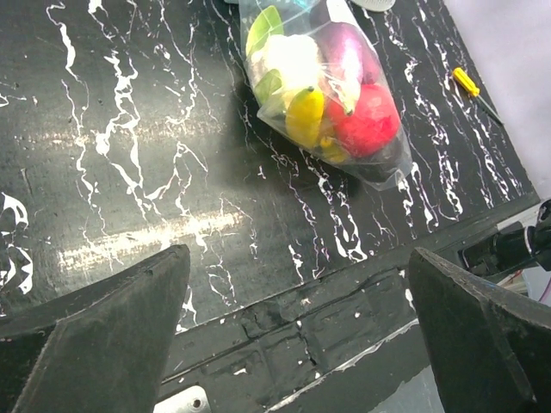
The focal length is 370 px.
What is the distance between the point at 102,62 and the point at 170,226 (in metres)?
0.18

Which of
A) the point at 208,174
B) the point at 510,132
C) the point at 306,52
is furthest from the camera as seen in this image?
the point at 510,132

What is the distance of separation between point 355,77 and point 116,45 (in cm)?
24.5

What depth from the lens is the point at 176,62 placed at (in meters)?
0.42

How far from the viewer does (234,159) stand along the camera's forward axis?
1.351 feet

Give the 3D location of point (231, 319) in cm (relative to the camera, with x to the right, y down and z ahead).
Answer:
(-4.1, 10.8, 35.6)

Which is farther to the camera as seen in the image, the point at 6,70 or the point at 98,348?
the point at 6,70

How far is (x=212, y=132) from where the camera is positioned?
41.0 cm

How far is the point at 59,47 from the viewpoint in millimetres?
363

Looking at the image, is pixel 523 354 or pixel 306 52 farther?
pixel 306 52

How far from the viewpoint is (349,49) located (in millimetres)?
364

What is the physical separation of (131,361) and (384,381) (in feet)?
1.22

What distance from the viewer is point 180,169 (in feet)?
1.24

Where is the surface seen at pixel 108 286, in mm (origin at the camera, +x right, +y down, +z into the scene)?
(-44, 21, 102)

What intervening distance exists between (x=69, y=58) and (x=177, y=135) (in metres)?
0.12

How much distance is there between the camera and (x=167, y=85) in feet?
1.32

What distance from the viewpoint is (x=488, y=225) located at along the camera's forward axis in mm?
599
